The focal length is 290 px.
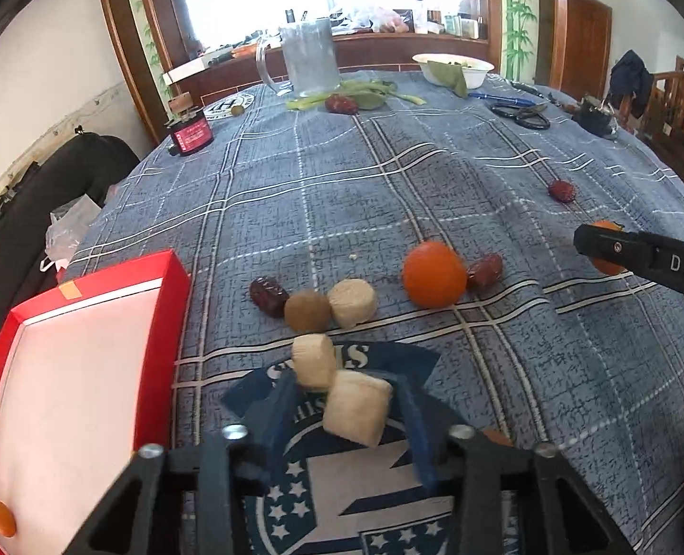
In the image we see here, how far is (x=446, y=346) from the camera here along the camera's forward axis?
0.13 meters

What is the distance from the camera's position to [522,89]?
429 mm

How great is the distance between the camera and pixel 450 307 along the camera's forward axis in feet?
0.47

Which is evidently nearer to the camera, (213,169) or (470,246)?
(470,246)

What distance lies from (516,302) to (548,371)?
41 millimetres

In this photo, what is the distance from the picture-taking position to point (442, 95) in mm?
375

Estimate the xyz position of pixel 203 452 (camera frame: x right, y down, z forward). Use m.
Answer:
(-0.038, 0.046, 0.062)

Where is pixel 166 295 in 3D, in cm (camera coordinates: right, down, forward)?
(-9.9, 0.8, 14.4)

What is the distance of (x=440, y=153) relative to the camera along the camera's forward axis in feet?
0.71

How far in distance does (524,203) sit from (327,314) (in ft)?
0.51

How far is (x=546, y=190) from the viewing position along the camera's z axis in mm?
203

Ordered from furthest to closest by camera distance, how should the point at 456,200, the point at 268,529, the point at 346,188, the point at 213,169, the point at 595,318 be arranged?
the point at 213,169, the point at 346,188, the point at 456,200, the point at 595,318, the point at 268,529

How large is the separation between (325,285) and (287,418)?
87 millimetres

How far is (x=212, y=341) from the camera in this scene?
0.15m

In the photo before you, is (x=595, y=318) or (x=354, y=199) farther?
(x=354, y=199)

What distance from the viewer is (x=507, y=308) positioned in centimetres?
13.4

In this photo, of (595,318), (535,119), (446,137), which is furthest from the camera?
(535,119)

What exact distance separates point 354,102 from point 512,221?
268 millimetres

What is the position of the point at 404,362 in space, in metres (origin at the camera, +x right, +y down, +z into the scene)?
(0.028, 0.038, 0.128)

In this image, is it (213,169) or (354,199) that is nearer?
(354,199)

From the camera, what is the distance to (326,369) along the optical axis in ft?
0.37

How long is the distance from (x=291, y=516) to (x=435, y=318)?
0.372 ft

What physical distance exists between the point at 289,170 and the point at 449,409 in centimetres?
23.7
